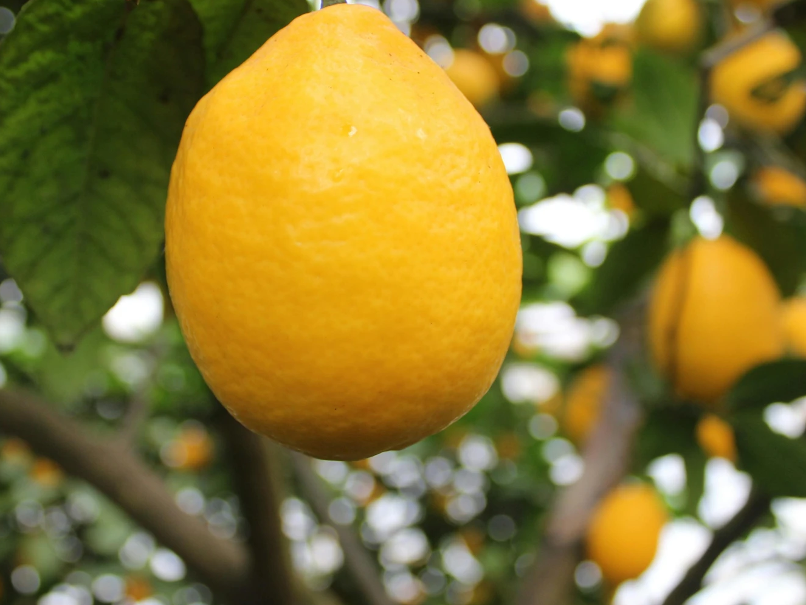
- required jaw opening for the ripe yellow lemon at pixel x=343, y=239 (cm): 6.8
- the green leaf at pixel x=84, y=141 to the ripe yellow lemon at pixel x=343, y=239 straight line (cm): 9.6
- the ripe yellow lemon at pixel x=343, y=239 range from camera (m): 0.253
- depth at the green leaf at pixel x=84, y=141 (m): 0.320
